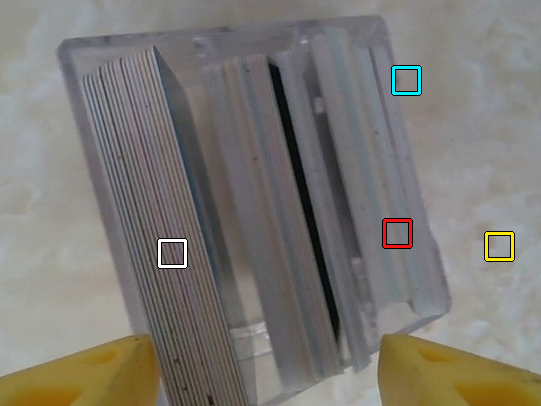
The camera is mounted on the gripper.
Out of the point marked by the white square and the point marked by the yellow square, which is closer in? point marked by the white square
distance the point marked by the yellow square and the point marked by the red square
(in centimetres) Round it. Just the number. 11
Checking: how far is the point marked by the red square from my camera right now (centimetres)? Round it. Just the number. 13
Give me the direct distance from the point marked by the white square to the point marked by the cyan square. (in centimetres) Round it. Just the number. 15
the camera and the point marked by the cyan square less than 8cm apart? no
